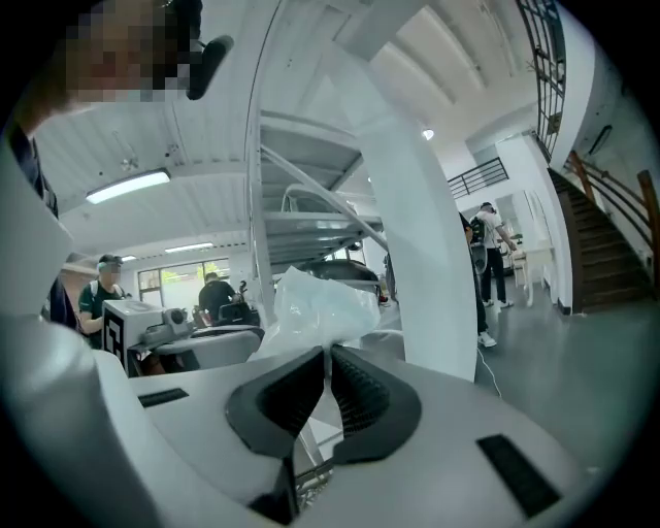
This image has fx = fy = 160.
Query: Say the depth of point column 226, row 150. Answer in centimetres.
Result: Approximately 131.6 cm.
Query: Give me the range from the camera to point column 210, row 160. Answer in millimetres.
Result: The depth is 1360 mm.
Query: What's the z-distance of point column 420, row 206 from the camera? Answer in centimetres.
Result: Depth: 42.3 cm.
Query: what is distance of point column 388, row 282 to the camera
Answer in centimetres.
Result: About 69.4 cm.
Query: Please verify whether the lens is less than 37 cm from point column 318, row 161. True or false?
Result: False
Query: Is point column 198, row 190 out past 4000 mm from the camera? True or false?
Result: False
